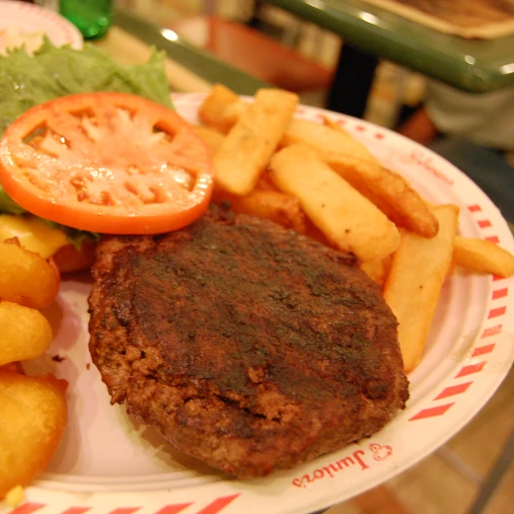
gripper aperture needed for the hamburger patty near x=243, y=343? Approximately 113 millimetres
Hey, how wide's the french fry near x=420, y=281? Approximately 21 millimetres
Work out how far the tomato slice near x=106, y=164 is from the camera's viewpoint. Approximately 308 millimetres
